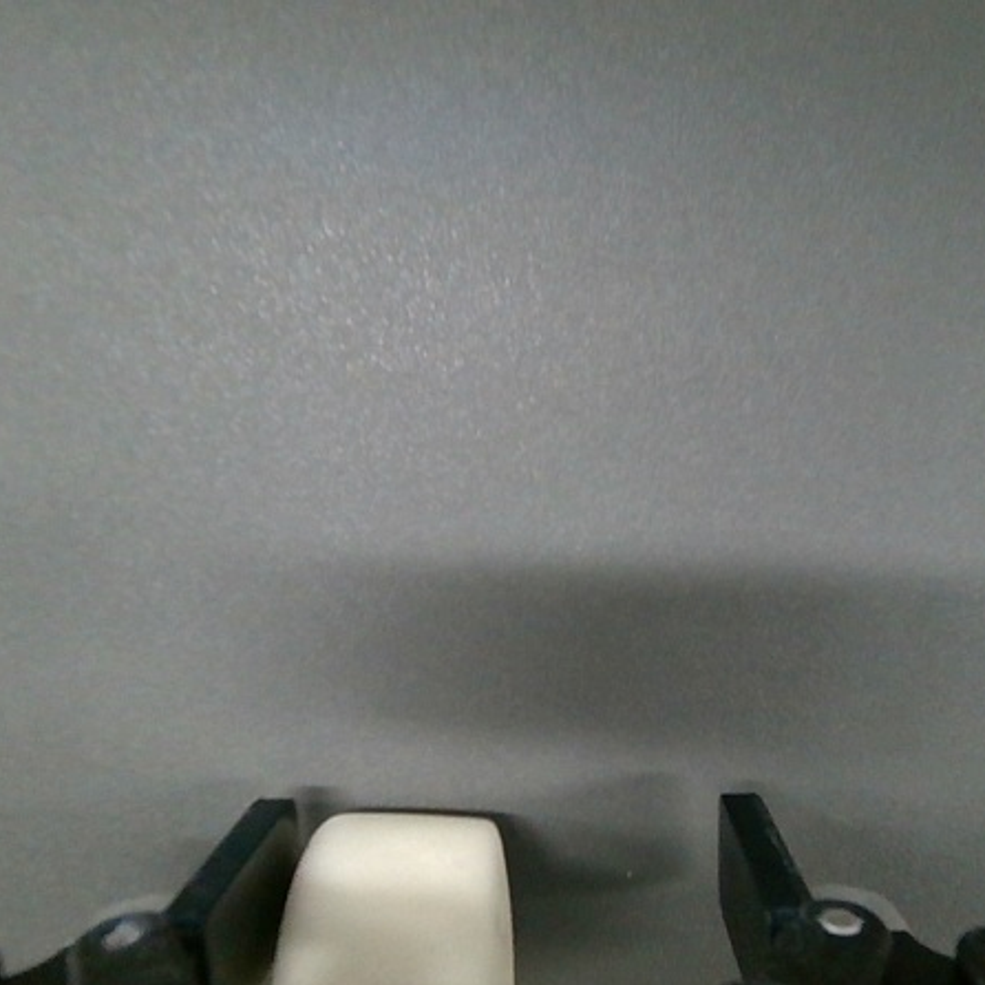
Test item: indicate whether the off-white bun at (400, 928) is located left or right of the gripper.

left

